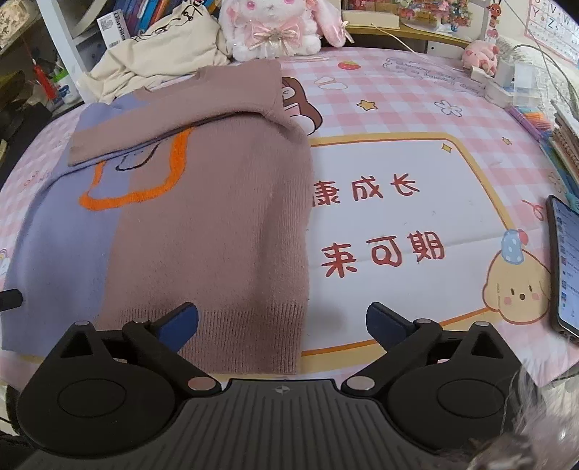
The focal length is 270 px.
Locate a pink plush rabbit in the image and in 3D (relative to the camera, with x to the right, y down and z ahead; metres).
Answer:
(274, 25), at (-0.008, -0.356, 0.342)

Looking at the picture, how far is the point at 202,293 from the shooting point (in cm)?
18.0

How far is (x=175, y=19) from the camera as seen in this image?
0.383 meters

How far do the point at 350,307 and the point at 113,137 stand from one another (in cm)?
34.0

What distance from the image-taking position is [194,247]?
7.86 inches

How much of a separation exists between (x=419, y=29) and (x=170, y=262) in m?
0.651

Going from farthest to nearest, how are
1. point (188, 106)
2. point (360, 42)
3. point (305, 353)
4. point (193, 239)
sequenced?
point (360, 42)
point (188, 106)
point (193, 239)
point (305, 353)

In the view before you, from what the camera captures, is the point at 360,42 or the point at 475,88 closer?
the point at 475,88

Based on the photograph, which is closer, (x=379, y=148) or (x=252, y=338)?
(x=252, y=338)

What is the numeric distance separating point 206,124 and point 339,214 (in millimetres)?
186

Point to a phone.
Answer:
[564,267]

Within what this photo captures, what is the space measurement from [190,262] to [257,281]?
54 mm

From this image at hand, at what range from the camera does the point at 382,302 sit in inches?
6.66

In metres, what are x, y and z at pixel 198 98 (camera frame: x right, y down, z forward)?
(-0.103, -0.181, 0.298)

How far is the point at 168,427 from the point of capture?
41mm

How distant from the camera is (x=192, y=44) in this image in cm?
38.5

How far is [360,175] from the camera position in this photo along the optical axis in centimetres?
23.0

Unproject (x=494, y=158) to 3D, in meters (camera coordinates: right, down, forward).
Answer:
(0.251, -0.096, 0.231)

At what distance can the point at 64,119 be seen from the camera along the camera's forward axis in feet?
1.470
